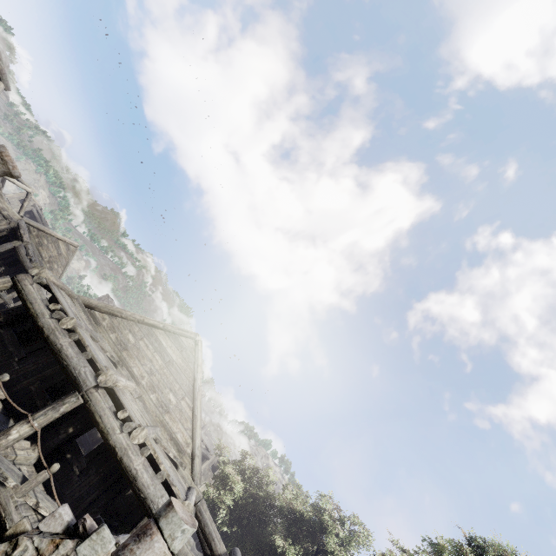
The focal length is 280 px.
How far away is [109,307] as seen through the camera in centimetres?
1167

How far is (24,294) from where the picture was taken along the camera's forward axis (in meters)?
8.61

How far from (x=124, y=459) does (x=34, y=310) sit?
17.0ft

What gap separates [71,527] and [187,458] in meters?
4.98

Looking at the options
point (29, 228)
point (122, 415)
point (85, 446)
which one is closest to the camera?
point (122, 415)

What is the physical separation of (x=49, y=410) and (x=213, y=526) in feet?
20.5

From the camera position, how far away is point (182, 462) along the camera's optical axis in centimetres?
927

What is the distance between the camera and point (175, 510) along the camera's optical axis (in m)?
3.45

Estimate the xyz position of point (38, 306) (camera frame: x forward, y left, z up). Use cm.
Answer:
(855, 737, -87)

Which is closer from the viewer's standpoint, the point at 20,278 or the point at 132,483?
the point at 132,483

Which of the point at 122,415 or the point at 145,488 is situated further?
the point at 122,415

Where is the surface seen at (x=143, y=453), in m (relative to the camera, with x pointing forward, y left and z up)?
(7.62, 3.68, -4.80)

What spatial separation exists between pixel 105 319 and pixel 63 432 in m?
4.31

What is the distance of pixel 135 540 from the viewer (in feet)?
10.5

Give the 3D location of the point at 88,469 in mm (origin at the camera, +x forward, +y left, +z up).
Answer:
(8555, 5841, -5895)

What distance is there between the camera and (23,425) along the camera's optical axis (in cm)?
679

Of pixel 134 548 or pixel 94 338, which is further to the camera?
pixel 94 338

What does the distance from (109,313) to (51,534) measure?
26.4ft

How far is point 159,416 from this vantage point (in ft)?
33.3

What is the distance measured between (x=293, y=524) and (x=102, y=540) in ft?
55.1

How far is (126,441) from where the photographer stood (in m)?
7.54

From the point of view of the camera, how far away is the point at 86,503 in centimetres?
813

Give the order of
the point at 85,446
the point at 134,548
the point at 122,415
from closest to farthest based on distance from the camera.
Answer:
1. the point at 134,548
2. the point at 122,415
3. the point at 85,446
